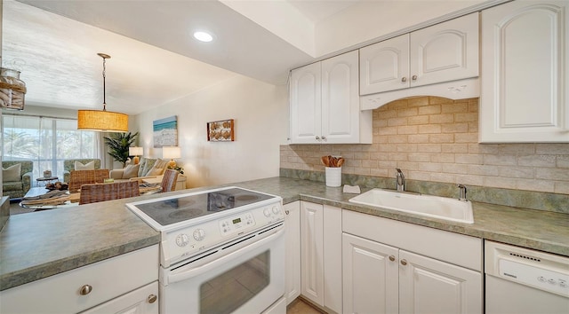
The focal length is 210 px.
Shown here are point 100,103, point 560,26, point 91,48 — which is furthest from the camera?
point 100,103

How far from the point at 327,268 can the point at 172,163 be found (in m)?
4.14

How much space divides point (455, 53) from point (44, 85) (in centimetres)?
606

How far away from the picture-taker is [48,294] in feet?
2.20

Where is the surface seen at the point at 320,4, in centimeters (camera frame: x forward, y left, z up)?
(161, -27, 116)

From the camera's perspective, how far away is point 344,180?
2.02 meters

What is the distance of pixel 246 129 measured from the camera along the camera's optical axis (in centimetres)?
311

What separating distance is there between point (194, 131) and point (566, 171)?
15.3 feet

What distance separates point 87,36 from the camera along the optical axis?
7.20ft

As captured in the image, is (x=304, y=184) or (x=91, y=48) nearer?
(x=304, y=184)

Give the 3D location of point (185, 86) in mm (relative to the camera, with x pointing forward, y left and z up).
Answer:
(3871, 1806, 1288)

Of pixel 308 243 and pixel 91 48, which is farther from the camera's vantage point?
pixel 91 48

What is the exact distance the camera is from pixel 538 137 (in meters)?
1.05

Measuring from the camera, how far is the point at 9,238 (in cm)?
83

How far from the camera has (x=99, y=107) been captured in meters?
5.70

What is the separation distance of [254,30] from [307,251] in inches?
63.5

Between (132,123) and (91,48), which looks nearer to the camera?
(91,48)

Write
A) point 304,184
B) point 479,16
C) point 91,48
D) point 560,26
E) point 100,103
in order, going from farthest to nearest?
1. point 100,103
2. point 91,48
3. point 304,184
4. point 479,16
5. point 560,26

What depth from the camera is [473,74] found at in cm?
119

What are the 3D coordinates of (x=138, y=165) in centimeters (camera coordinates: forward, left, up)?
(557, 383, -22)

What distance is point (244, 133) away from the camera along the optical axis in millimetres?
3137

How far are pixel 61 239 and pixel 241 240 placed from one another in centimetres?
73

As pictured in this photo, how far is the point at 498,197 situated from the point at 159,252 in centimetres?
193
